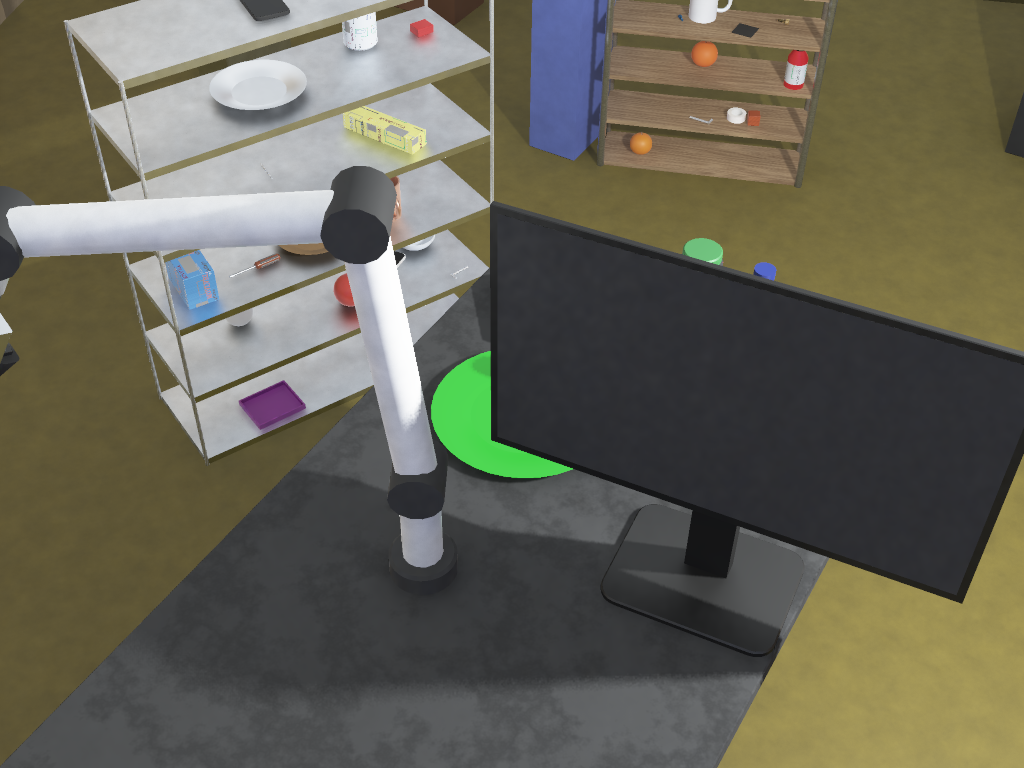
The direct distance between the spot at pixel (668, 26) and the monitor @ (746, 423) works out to 2.3 m.
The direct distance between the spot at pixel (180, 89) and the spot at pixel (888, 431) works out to 1.7 m.
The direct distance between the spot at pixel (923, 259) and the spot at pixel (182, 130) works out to 2.0 m.
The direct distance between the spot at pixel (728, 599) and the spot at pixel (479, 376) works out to 0.5 m.
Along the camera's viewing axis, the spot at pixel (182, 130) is 2.4 m out.
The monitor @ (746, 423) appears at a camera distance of 1.4 m.
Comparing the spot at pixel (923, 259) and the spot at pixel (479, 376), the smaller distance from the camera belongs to the spot at pixel (479, 376).
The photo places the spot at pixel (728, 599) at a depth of 1.6 m.
